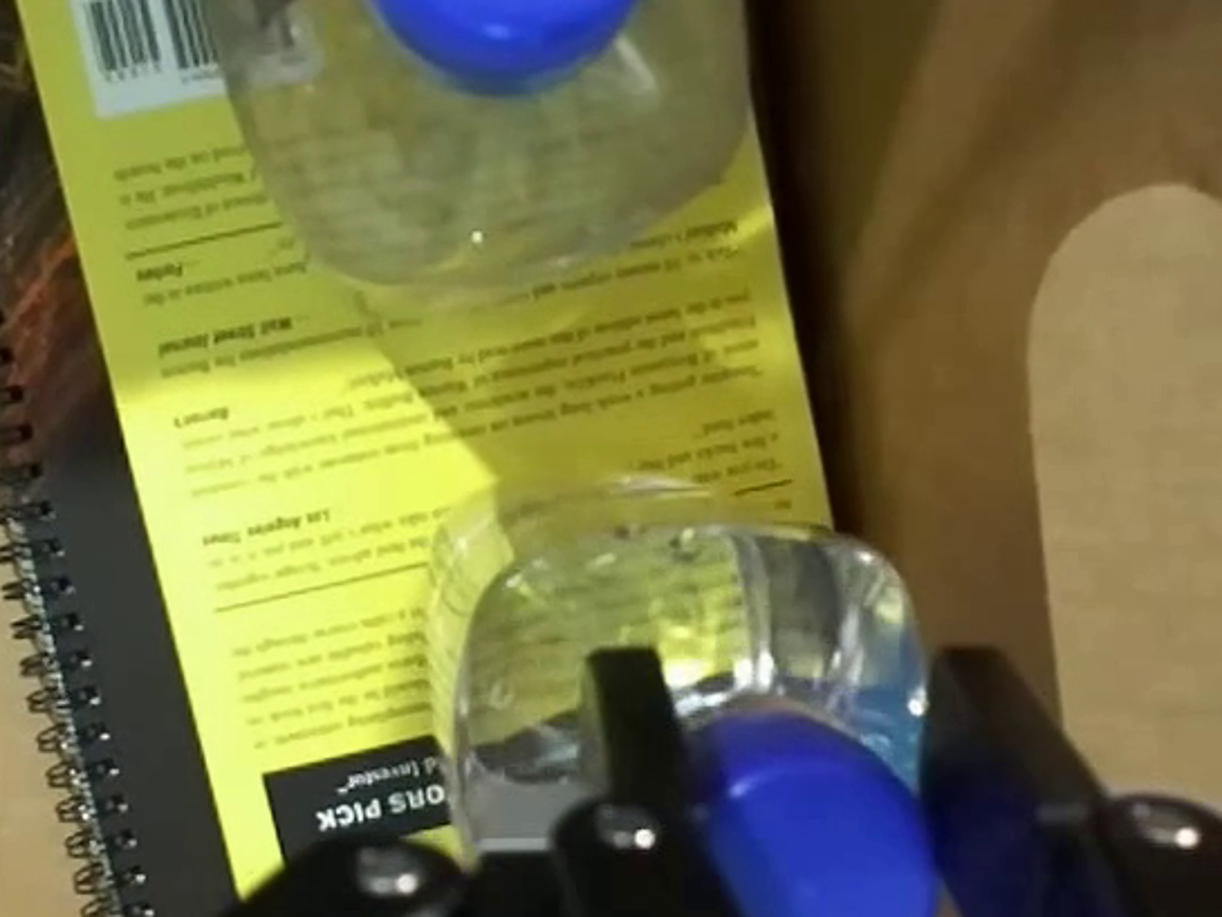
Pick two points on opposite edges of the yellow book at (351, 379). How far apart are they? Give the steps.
Actual span ≈ 13.7 cm
Endpoints: (116, 425), (784, 296)
Apparent span = √((784 − 116)² + (425 − 296)²) = 680 px
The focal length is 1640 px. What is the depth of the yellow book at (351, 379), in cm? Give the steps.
Depth = focal length × actual span / apparent span = 1640 × 13.7 / 680 = 33.0 cm
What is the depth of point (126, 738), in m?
0.35
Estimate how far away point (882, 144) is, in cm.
28.4
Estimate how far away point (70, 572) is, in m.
0.35
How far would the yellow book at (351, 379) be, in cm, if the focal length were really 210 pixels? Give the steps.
Depth = focal length × actual span / apparent span = 210 × 13.7 / 680 = 4.2 cm
